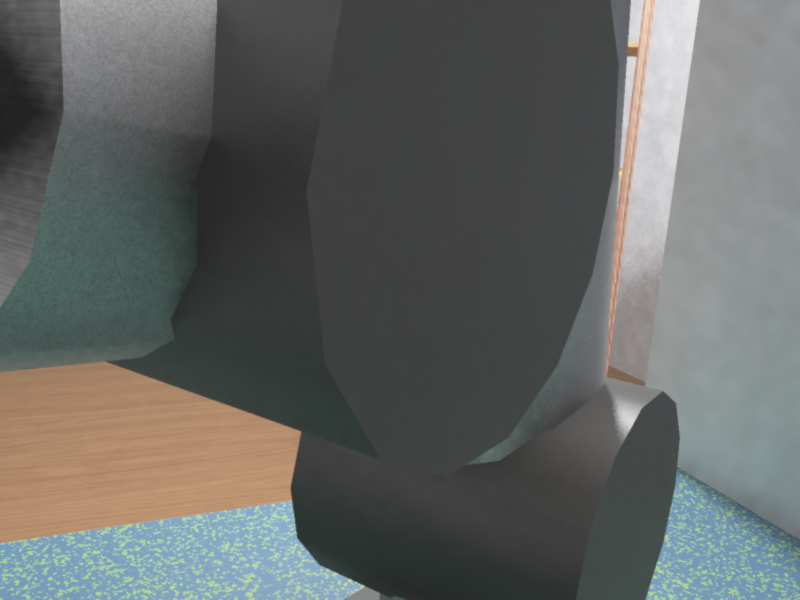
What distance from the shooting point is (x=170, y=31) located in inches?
3.88

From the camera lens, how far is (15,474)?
199.2 centimetres

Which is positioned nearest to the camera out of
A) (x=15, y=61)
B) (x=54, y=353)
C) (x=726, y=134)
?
(x=15, y=61)

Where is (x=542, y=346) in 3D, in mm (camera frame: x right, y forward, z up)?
(29, 163, -9)

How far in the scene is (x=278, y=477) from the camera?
81.38 inches

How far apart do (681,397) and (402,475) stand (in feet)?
1.261

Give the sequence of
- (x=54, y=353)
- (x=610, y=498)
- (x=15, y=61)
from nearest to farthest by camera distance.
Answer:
(x=15, y=61) < (x=54, y=353) < (x=610, y=498)

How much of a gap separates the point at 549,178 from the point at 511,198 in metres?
0.015

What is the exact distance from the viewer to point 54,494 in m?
1.908

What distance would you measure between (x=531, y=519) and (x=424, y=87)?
0.170 metres

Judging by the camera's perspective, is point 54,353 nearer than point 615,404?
Yes

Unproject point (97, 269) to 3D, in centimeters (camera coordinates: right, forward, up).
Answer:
(-3.7, 10.0, 0.4)

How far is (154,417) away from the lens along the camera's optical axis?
2392 millimetres

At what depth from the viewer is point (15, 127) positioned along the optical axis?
0.302 feet

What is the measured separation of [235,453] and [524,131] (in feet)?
7.047

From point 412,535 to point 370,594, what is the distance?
0.360 ft

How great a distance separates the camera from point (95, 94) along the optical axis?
0.295ft

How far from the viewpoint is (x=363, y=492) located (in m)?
0.280

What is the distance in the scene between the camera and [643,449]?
27.0cm

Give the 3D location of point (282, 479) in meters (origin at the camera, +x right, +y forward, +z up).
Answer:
(-0.297, 2.058, -0.454)

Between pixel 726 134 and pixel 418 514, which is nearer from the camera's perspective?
pixel 418 514

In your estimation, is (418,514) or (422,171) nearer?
(422,171)

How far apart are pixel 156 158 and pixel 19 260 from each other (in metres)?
0.020
